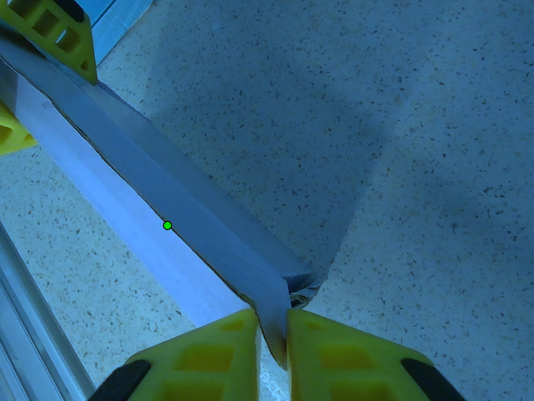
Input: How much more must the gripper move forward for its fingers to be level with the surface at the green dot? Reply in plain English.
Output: About 0.024 metres, forward only.
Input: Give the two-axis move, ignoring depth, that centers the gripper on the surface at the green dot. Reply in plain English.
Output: Approximately 0.034 metres to the left and 0.019 metres up.
